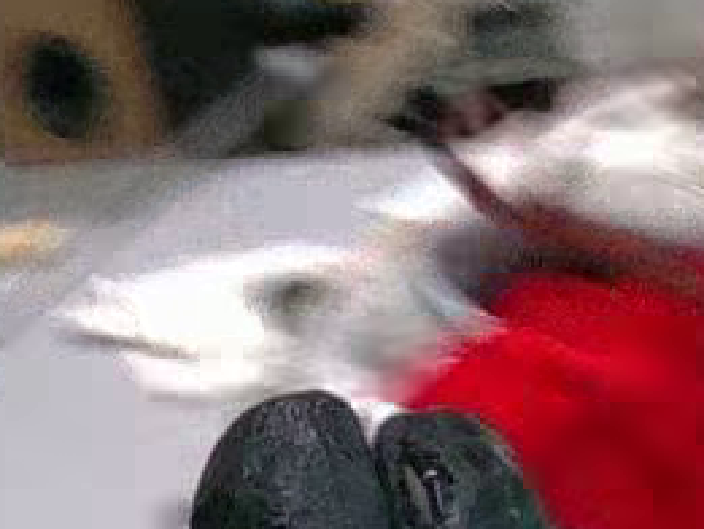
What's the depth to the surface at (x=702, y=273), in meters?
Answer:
0.447 m.
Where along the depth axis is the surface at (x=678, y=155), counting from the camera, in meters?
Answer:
0.484 m.
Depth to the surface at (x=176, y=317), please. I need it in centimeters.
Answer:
72.0 cm.
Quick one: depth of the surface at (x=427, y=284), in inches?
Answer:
15.3 in.
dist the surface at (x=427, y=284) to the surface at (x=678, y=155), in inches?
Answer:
6.2 in.
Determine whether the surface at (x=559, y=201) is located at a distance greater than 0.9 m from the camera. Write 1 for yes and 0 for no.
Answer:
0
